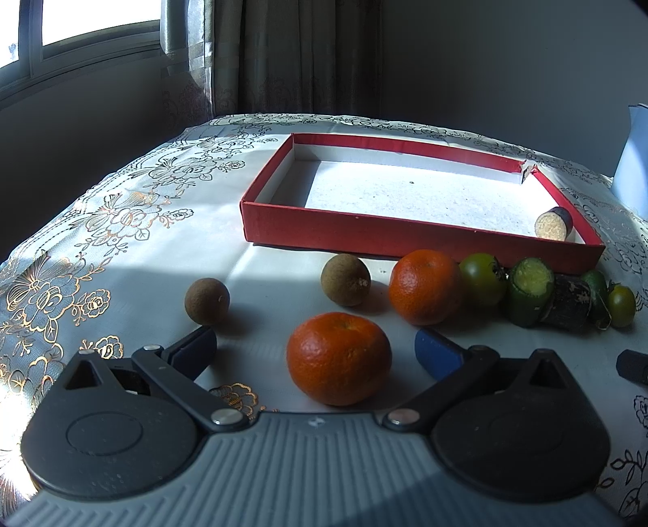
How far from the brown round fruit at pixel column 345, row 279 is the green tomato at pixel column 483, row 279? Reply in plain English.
Measured point to point, the green tomato at pixel column 483, row 279 and the brown round fruit at pixel column 345, row 279 are 0.082m apart.
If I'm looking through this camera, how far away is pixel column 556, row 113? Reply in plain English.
From where the picture was taken, pixel column 556, row 113 is about 0.868m away.
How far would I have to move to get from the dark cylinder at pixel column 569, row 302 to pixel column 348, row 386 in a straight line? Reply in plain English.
The Euclidean distance from the dark cylinder at pixel column 569, row 302 to pixel column 348, row 386 measures 0.153m.
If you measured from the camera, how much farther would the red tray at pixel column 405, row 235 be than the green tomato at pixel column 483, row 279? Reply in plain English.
The depth gap between the green tomato at pixel column 483, row 279 and the farther red tray at pixel column 405, row 235 is 0.042m.
